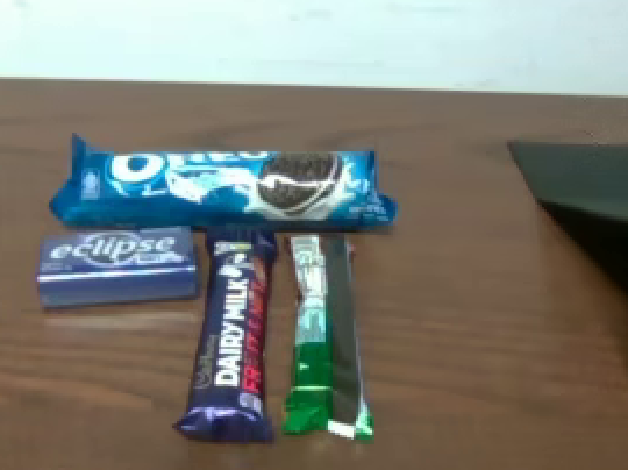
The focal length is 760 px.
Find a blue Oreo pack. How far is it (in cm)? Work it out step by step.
Location: (305, 189)
Opposite edges: (69, 180), (390, 198)
Span in pixels = √((390 − 69)² + (198 − 180)²) = 322 px
Actual span ≈ 17.8 cm
Depth = focal length × actual span ÷ span in pixels = 760 × 17.8 ÷ 322 = 42.0 cm
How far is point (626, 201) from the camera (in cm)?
48.3
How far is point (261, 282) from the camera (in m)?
0.371
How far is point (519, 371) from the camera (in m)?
0.356
